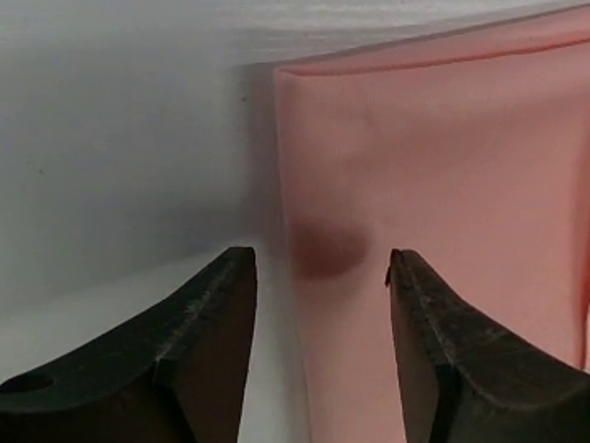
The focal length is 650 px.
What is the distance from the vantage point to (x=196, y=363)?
0.094 metres

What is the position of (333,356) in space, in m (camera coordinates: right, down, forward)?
(0.011, 0.039, 0.188)

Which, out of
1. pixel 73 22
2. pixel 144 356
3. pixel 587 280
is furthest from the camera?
pixel 587 280

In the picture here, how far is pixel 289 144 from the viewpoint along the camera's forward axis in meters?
0.154

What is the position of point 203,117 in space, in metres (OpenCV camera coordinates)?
(-0.020, -0.023, 0.146)

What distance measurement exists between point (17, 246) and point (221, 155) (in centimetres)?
4.9

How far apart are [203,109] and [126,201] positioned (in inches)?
1.08

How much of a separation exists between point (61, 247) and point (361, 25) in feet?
0.279

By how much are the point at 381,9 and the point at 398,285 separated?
65 mm

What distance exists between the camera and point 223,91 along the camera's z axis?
144 millimetres

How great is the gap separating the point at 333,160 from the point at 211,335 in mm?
69

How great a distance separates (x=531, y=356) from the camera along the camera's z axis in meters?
0.083

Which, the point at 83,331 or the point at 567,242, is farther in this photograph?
the point at 567,242

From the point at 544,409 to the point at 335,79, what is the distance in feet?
0.389

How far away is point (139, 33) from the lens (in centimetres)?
13.4

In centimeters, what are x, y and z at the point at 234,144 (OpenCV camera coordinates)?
(-1.4, -1.8, 15.1)

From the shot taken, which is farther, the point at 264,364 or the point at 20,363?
the point at 264,364

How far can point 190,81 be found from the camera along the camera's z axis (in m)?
0.141

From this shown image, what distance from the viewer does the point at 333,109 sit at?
0.154 m

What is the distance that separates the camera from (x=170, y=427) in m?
0.082

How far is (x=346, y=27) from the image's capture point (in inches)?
5.74

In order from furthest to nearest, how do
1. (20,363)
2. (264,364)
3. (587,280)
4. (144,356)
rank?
(587,280)
(264,364)
(20,363)
(144,356)
